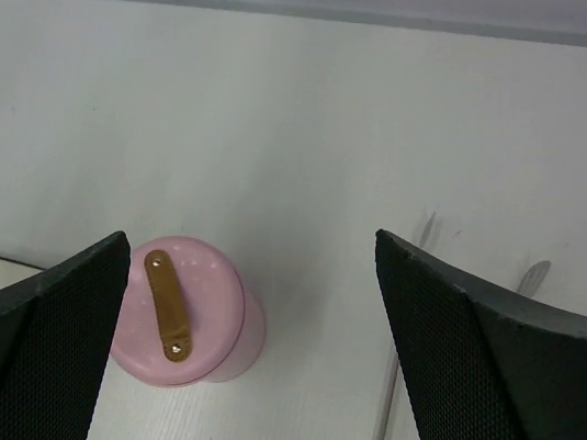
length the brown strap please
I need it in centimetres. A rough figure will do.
around 8 centimeters
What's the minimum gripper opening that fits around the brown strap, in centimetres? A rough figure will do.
My estimate is 2 centimeters.
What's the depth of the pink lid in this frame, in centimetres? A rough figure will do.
That's 31 centimeters.
